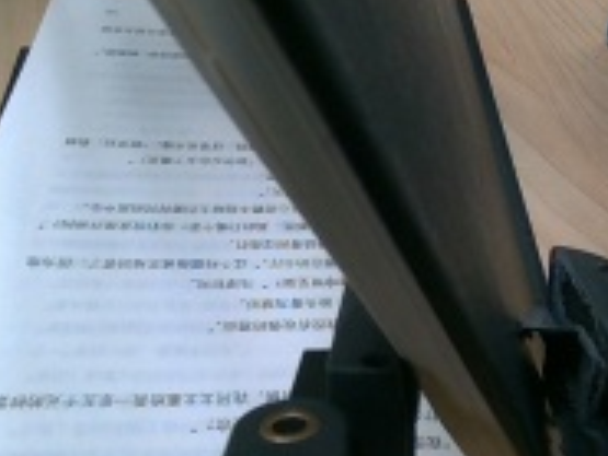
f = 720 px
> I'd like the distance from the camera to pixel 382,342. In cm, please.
I'd estimate 8.3 cm.
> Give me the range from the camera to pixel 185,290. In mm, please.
208 mm from the camera.
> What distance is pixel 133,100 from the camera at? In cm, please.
I'd estimate 26.5 cm.
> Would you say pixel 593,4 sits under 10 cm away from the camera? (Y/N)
N.
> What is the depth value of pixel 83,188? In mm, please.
Somewhere near 235 mm.
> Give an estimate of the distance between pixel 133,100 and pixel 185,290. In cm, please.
Around 8.8 cm, point to point.
